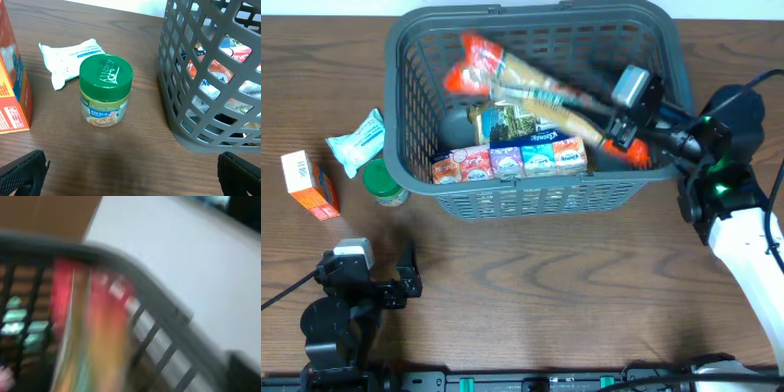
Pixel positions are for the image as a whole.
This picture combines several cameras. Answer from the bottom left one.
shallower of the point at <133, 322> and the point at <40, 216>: point at <133, 322>
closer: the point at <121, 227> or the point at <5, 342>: point at <5, 342>
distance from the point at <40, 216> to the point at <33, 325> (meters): 0.654
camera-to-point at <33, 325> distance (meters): 0.362
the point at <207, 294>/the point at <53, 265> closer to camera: point at <53, 265>
